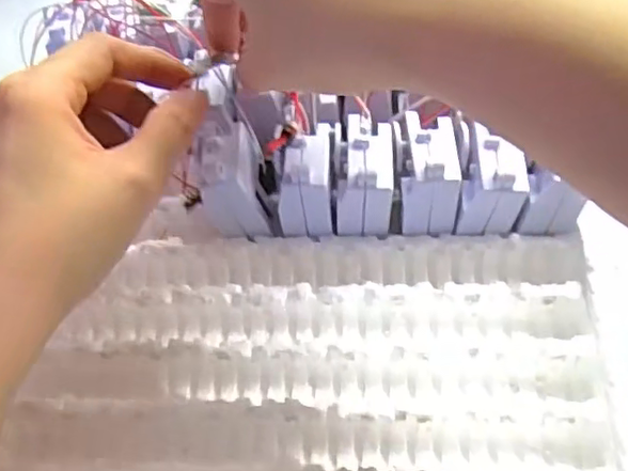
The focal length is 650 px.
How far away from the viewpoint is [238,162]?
27.7 centimetres

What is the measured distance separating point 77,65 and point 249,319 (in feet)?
0.422

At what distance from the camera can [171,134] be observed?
242 millimetres

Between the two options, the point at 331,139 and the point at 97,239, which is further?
the point at 331,139

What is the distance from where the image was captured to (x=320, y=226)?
0.294 m

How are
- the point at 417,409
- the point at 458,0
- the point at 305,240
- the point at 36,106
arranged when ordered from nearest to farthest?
the point at 458,0 → the point at 36,106 → the point at 417,409 → the point at 305,240

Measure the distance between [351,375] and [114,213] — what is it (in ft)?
0.388

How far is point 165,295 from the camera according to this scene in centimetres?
29.1

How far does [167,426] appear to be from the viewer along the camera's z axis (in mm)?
266

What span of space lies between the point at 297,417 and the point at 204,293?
70mm

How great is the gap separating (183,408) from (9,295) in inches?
3.34

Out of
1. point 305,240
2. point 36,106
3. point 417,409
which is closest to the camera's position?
point 36,106

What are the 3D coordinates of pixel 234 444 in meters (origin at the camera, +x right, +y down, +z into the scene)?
(-0.033, 0.086, 0.266)

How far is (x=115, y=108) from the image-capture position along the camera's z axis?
28.6 centimetres

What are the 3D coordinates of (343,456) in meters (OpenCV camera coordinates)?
(0.012, 0.088, 0.259)

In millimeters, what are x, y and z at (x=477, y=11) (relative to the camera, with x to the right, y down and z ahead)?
(42, -58, 170)

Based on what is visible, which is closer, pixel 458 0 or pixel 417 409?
pixel 458 0

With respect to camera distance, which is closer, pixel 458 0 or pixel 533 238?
pixel 458 0

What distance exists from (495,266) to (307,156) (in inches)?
3.87

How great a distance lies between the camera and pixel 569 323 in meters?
0.276

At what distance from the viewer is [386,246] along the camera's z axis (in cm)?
29.3

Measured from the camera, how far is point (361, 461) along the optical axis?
0.258 meters

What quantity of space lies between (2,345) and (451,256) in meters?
0.185
